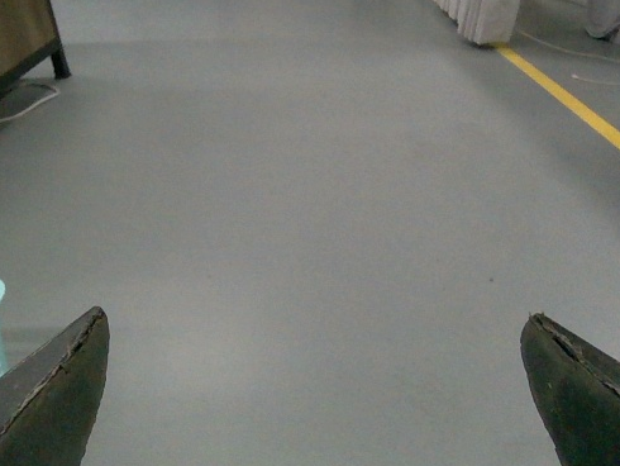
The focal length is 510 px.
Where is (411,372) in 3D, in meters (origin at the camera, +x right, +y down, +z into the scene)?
(0.155, 0.215, 0.794)

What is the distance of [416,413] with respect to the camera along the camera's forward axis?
2.413 feet

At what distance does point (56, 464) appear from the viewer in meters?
0.08

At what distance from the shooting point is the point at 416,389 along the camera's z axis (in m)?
0.77

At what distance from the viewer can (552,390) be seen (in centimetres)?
9.4

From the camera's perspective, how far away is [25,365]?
0.08m

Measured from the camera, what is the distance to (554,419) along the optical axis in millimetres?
93

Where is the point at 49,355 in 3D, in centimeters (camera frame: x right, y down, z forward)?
(-4.2, 2.0, 7.9)

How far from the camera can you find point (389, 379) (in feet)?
2.56

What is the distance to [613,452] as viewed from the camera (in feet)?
0.27

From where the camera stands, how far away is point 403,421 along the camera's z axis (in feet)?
2.38
